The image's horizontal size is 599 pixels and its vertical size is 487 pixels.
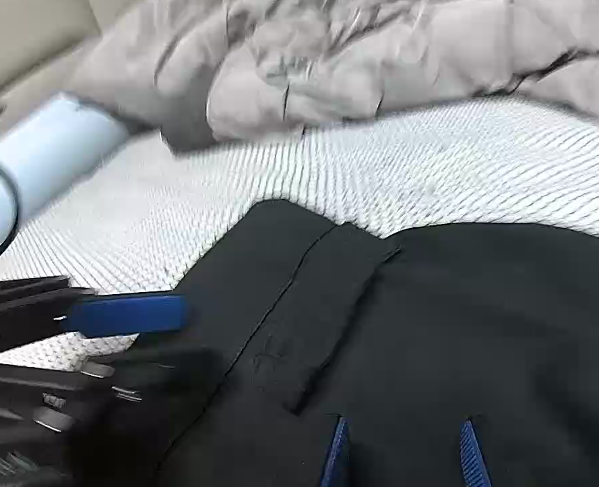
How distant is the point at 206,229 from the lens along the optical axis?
334 millimetres

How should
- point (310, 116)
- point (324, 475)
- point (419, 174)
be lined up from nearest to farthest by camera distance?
point (324, 475)
point (419, 174)
point (310, 116)

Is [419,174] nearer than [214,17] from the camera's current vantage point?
Yes

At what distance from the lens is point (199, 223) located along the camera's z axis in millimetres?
348

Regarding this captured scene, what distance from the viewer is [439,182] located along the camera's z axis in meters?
0.290

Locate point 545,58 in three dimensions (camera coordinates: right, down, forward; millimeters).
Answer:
(235, -206, 345)

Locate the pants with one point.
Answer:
(519, 349)

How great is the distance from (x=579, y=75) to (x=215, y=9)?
542mm

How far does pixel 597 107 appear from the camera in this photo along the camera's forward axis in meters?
0.307

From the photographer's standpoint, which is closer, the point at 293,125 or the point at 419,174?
the point at 419,174

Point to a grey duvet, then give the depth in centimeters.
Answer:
[453, 36], 38.6 centimeters

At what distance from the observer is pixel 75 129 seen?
620mm

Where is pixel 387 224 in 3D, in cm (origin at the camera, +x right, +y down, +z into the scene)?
(5.7, -1.3, 26.8)

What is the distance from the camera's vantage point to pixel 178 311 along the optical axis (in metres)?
0.211

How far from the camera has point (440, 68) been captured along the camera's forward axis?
1.290 ft

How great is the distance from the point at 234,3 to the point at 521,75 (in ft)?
1.460

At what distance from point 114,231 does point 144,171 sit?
136mm

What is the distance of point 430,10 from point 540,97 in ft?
0.539

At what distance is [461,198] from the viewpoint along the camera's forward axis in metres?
0.266
